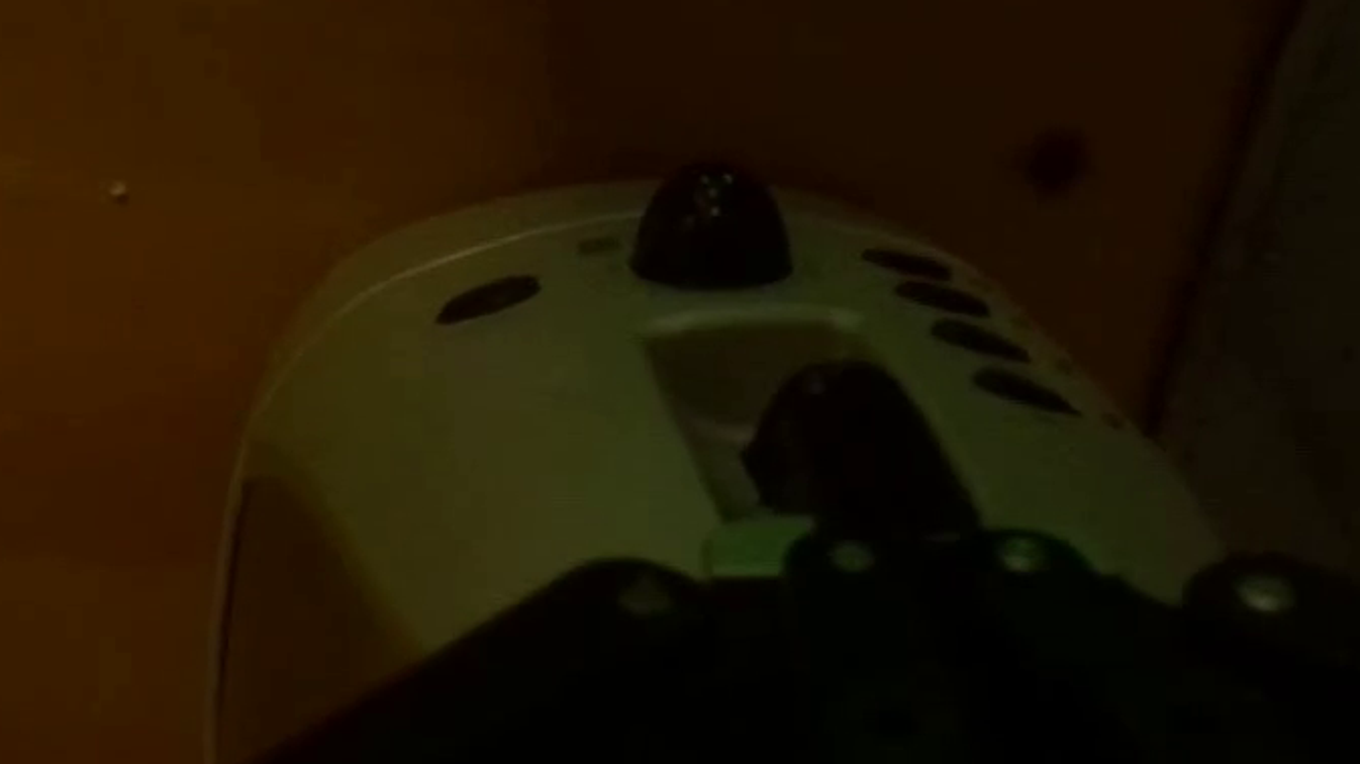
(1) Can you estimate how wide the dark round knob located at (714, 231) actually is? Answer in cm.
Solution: Probably around 2.4 cm.
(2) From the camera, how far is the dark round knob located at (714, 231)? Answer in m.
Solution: It's 0.238 m away.
